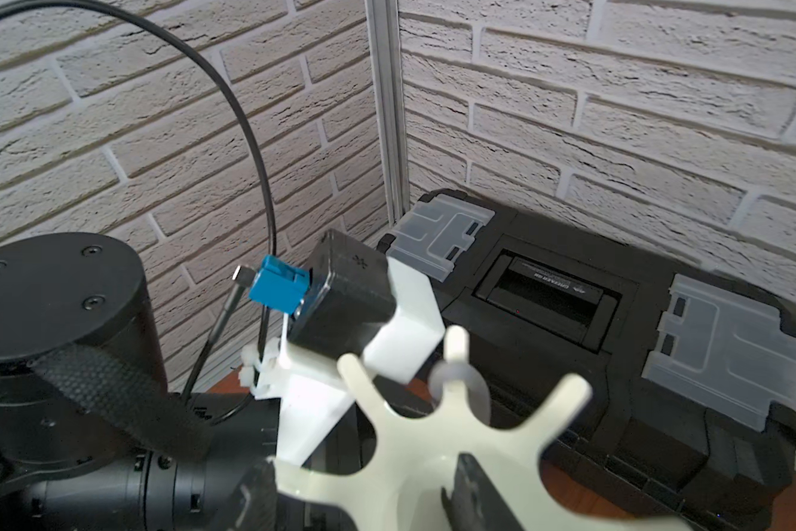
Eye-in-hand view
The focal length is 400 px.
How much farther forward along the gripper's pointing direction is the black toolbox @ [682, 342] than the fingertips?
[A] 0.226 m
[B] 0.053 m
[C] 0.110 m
[A]
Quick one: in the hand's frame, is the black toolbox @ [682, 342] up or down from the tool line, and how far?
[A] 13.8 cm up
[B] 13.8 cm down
[B]
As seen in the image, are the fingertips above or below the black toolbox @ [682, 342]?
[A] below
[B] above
[A]
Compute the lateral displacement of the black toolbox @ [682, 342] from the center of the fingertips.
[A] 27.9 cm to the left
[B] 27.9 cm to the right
[B]
